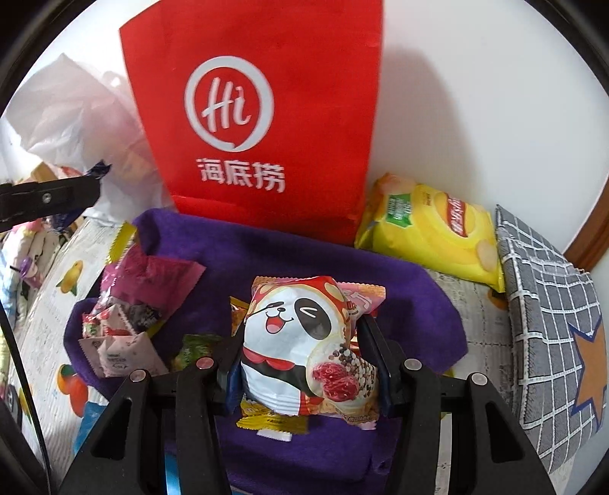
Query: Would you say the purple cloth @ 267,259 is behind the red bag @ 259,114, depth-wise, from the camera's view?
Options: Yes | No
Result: Yes
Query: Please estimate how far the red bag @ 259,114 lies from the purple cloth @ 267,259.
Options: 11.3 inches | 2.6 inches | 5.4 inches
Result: 5.4 inches
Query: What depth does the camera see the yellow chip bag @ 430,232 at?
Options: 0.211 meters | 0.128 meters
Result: 0.211 meters
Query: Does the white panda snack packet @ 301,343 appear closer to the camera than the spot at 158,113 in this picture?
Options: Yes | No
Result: Yes
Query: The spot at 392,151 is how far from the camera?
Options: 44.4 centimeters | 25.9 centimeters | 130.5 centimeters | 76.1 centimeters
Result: 25.9 centimeters
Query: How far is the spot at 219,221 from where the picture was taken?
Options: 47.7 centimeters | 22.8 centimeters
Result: 22.8 centimeters
